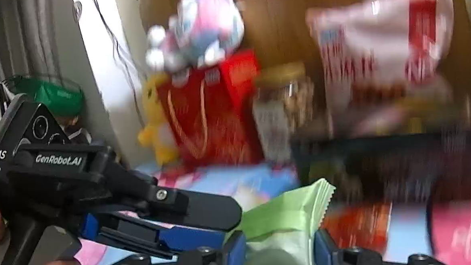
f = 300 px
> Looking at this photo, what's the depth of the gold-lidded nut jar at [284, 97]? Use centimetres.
around 43.8 centimetres
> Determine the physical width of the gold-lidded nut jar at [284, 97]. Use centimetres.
around 9.6 centimetres
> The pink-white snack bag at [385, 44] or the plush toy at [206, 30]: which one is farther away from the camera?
the plush toy
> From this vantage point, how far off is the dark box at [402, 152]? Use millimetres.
around 259 millimetres
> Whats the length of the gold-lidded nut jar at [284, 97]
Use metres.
around 0.155 metres
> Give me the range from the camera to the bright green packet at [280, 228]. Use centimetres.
around 14.5 centimetres
